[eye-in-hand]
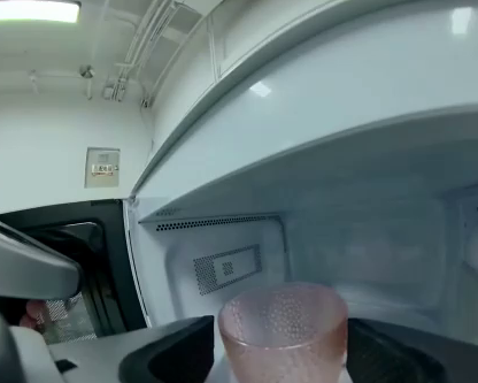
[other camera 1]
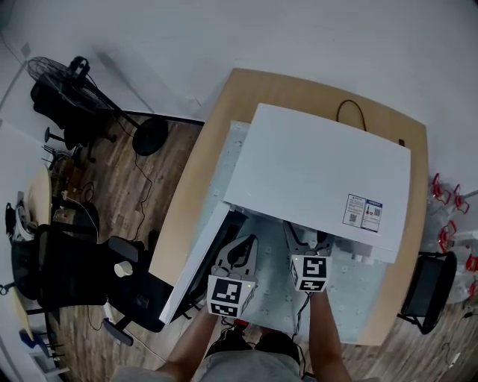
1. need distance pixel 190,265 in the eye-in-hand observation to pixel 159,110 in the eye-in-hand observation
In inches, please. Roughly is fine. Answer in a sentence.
Pixel 159,110 in the eye-in-hand observation lies at a distance from pixel 190,265 in the eye-in-hand observation of about 101 inches.
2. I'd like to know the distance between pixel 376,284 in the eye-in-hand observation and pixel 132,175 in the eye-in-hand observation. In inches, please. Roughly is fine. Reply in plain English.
Straight-line distance, pixel 376,284 in the eye-in-hand observation to pixel 132,175 in the eye-in-hand observation: 102 inches.
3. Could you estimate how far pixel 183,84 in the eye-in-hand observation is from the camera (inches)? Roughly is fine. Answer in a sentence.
The distance from the camera to pixel 183,84 in the eye-in-hand observation is 68 inches.
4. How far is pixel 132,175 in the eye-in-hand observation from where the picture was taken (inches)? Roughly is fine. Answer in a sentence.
The distance from the camera to pixel 132,175 in the eye-in-hand observation is 86 inches.
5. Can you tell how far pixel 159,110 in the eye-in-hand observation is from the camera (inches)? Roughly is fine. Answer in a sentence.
The distance between the lens and pixel 159,110 in the eye-in-hand observation is 89 inches.
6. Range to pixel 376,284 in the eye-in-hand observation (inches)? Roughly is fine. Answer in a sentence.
The photo places pixel 376,284 in the eye-in-hand observation at a depth of 7 inches.
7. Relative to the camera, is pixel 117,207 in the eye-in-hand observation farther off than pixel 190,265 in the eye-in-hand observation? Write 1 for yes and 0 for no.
0
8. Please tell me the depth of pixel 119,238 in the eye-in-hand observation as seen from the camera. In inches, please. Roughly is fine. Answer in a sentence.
Measured from the camera, pixel 119,238 in the eye-in-hand observation is 7 inches away.
